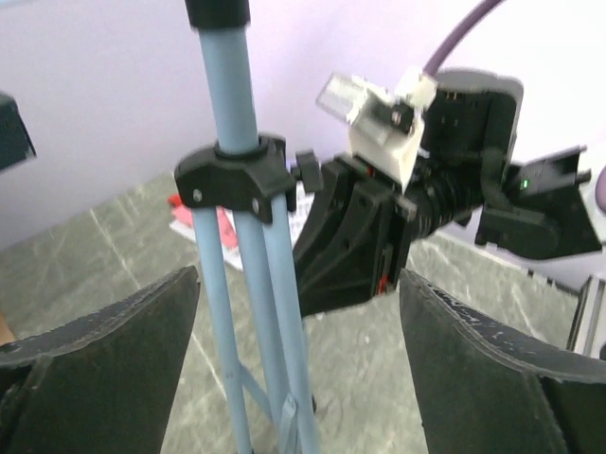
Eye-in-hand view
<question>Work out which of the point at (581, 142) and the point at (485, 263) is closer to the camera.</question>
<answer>the point at (581, 142)</answer>
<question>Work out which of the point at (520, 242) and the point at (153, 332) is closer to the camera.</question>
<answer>the point at (153, 332)</answer>
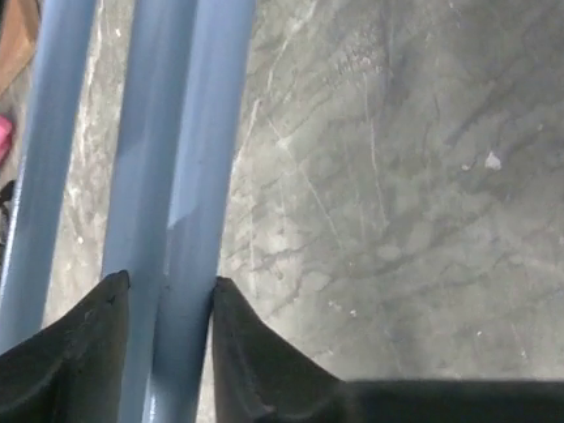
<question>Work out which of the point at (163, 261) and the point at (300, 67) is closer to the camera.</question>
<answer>the point at (163, 261)</answer>
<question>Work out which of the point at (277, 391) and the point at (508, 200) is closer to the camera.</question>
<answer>the point at (277, 391)</answer>
